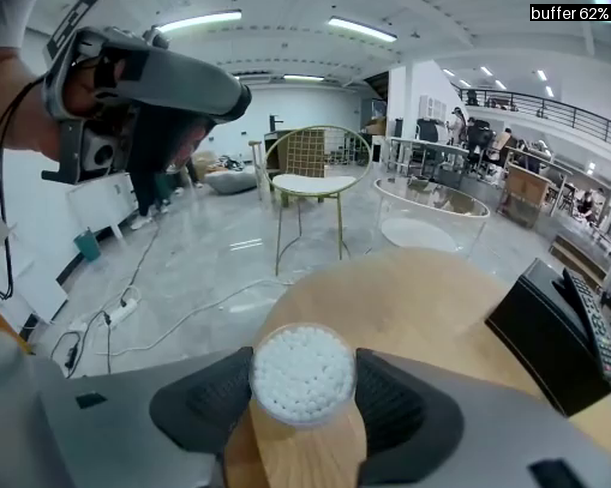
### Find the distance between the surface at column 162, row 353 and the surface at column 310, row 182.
Approximately 1060 mm.

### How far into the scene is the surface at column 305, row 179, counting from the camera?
It's about 956 mm away.

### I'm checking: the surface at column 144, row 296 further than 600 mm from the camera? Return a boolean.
True

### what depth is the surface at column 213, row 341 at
Close to 645 mm.

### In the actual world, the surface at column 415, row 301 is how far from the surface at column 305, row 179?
Around 858 mm, point to point.

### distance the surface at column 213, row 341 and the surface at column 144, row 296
That's roughly 618 mm.

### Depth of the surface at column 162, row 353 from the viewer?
567 mm.

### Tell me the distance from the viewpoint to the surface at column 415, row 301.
It's 238 mm away.

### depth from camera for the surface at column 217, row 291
It's 887 mm away.

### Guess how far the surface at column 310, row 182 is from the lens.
904 mm or so.

